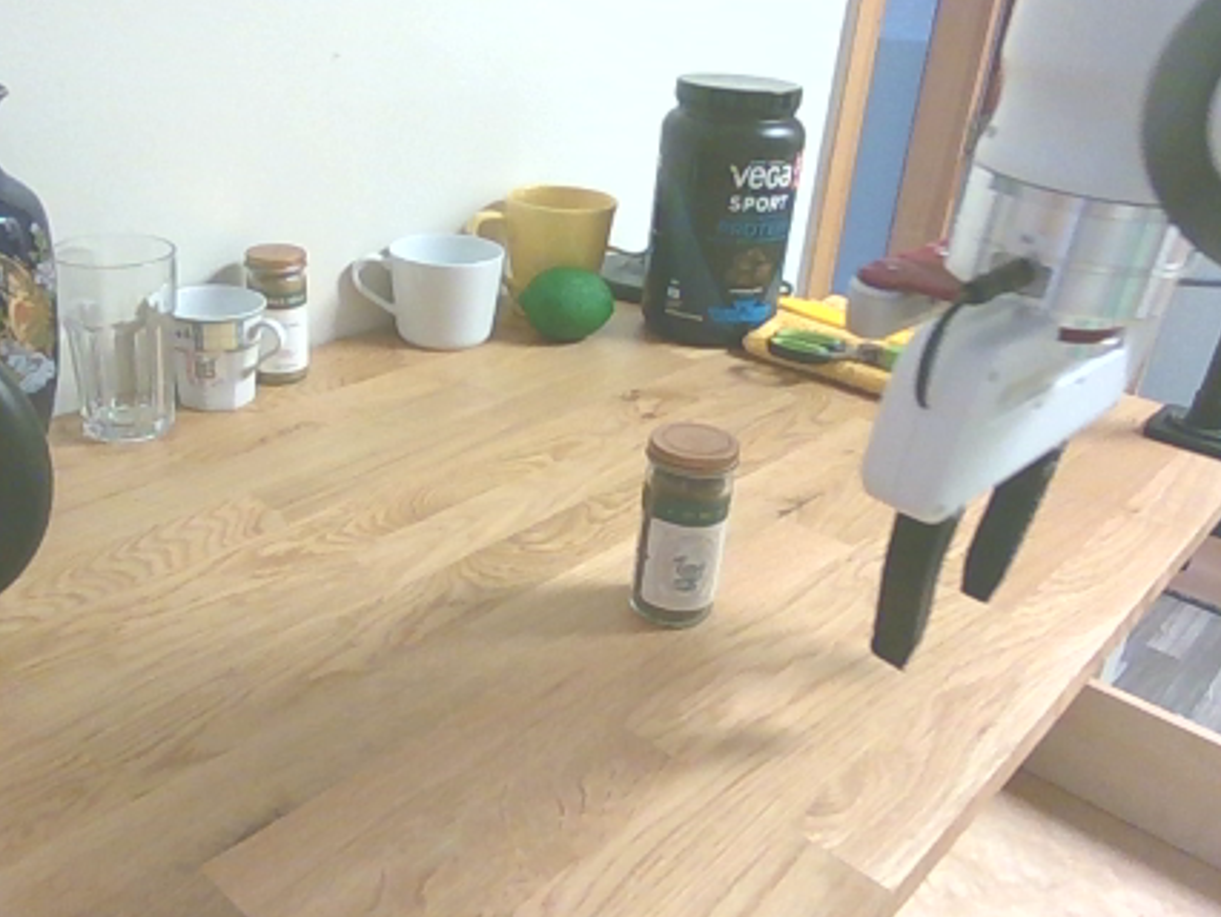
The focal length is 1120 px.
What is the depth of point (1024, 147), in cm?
43.2
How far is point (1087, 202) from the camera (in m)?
0.420
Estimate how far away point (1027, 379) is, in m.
0.459
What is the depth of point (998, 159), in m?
0.442
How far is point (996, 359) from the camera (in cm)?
41.9
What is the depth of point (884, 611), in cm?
52.2
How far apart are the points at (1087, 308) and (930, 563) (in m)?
0.125
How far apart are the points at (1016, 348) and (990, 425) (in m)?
0.033
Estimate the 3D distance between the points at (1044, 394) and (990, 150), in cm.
10.6
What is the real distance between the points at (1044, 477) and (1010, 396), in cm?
11.9
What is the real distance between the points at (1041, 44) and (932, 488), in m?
0.171
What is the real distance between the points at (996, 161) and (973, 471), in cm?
12.3
